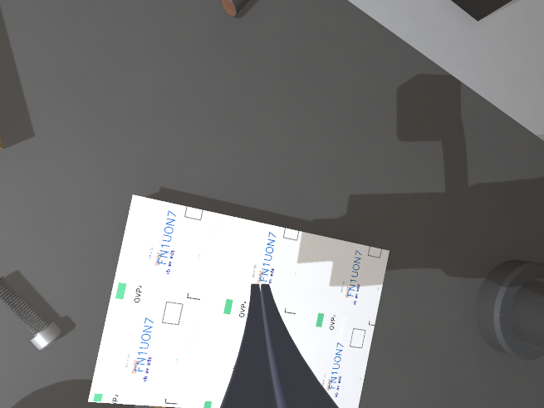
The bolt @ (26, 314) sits 15.2cm from the gripper's fingertips.
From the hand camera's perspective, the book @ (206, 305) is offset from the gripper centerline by 3.7cm down.
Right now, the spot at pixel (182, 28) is 19.5cm from the gripper tips.
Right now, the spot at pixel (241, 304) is 7.3cm from the gripper tips.
